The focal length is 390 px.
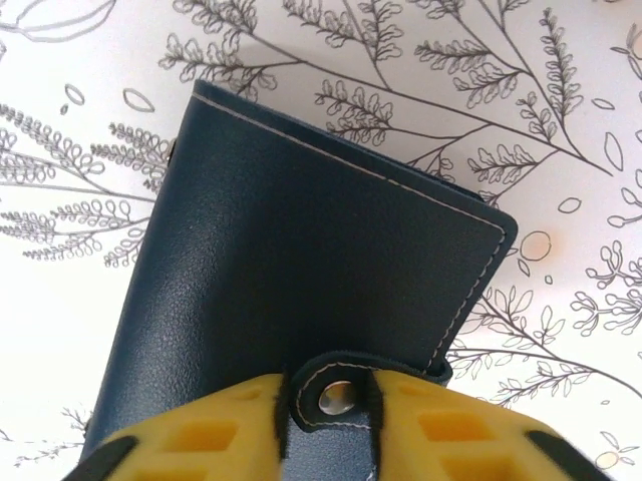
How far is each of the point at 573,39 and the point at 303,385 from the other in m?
0.102

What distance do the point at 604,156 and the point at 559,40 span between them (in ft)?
0.107

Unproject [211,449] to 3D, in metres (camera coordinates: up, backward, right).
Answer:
(-0.036, -0.067, -0.019)

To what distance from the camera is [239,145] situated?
7.2cm

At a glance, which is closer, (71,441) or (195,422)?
(195,422)

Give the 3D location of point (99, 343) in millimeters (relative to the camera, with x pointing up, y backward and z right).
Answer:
(-27, -102, -59)

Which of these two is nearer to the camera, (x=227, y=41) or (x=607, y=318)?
(x=227, y=41)

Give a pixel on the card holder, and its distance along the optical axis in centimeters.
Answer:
(302,262), 7.9 centimeters

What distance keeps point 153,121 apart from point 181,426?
0.064 m

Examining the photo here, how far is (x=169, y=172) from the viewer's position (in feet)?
0.253

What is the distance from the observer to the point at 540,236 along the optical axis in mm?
107

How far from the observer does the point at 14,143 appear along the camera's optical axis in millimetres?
86

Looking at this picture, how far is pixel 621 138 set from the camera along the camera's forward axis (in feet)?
0.332

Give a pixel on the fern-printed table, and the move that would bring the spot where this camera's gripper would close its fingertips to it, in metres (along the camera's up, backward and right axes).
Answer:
(563,120), offset (0.066, -0.005, 0.059)

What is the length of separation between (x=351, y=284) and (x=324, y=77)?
0.047m

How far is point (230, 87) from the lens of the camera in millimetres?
87

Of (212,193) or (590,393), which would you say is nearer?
(212,193)

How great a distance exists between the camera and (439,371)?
93 millimetres

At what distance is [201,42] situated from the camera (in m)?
0.084
